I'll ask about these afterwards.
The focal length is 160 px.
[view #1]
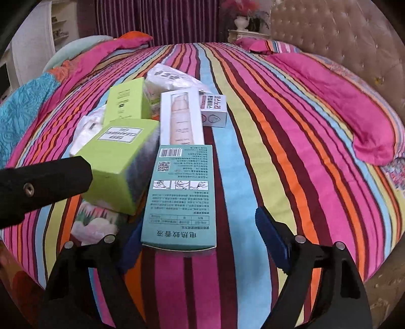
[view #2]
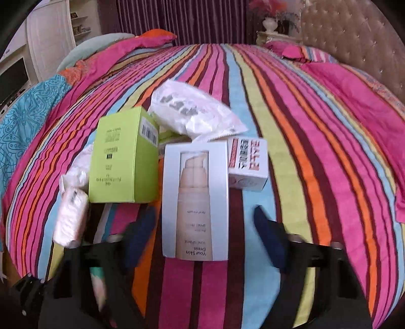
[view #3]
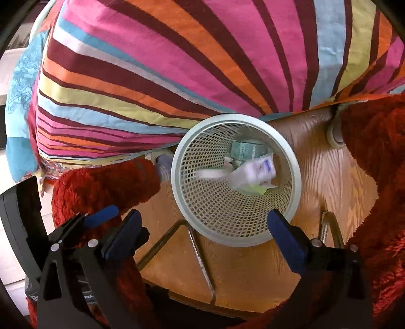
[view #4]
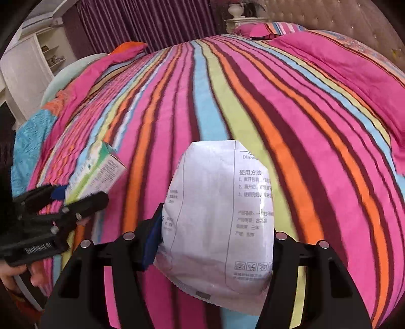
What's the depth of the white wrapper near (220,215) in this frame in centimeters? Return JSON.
{"answer_cm": 7.6}
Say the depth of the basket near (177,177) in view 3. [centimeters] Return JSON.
{"answer_cm": 32.5}
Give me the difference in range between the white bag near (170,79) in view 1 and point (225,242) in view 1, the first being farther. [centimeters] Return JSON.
{"answer_cm": 6.4}
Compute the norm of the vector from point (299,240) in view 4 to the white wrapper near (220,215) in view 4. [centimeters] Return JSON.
{"answer_cm": 8.6}
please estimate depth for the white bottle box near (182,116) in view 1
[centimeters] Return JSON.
{"answer_cm": 16.5}
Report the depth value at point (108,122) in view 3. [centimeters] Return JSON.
{"answer_cm": 18.0}
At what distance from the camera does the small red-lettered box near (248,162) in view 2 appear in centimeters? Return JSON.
{"answer_cm": 13.8}
